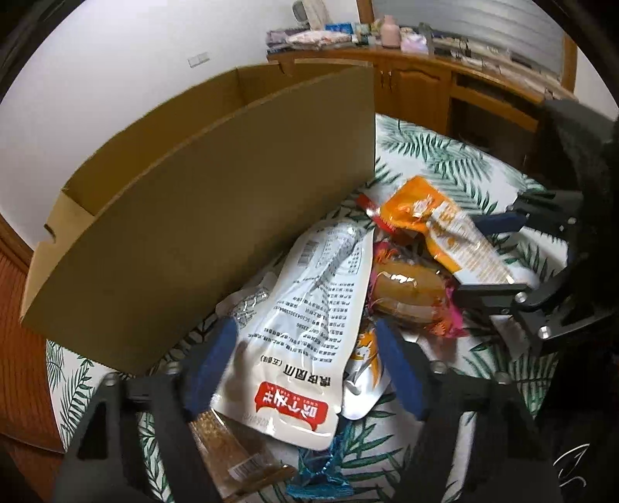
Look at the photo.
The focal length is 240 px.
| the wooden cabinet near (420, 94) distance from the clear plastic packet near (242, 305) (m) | 1.378 |
